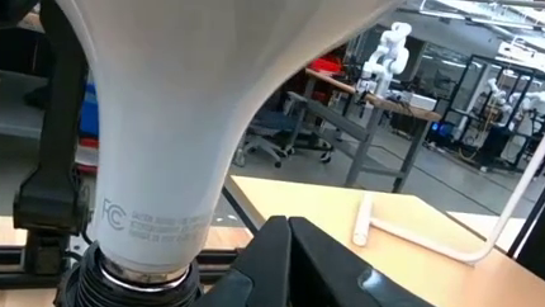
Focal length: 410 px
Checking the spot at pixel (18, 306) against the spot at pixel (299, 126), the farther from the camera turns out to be the spot at pixel (299, 126).
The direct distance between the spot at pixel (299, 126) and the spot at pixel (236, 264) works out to 146 inches.
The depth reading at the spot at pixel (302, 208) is 41 inches.
